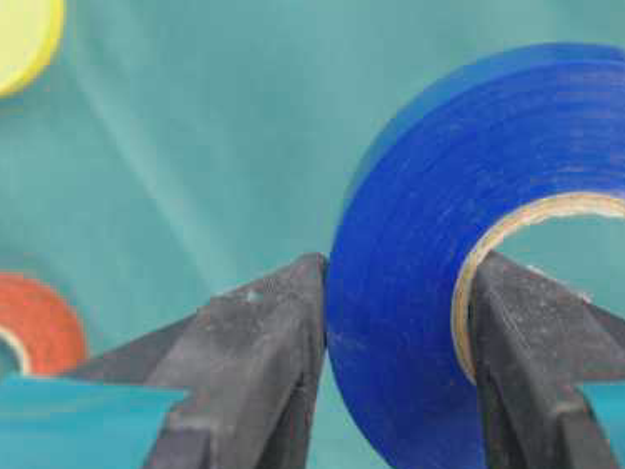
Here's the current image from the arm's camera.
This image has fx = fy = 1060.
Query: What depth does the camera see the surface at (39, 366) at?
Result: The camera is separated from the surface at (39, 366) by 44.0 centimeters.
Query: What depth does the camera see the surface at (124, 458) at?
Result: The camera is separated from the surface at (124, 458) by 8.7 centimeters.
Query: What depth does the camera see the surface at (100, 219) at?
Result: The camera is separated from the surface at (100, 219) by 45.1 centimeters.
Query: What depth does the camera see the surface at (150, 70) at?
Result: The camera is separated from the surface at (150, 70) by 44.2 centimeters.
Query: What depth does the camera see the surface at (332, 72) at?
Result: The camera is separated from the surface at (332, 72) by 43.5 centimeters.
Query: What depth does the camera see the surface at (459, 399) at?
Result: The camera is separated from the surface at (459, 399) by 15.4 centimeters.
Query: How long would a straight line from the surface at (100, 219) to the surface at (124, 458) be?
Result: The direct distance between the surface at (100, 219) and the surface at (124, 458) works out to 37.2 centimeters.
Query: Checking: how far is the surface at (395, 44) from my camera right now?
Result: The camera is separated from the surface at (395, 44) by 43.1 centimeters.
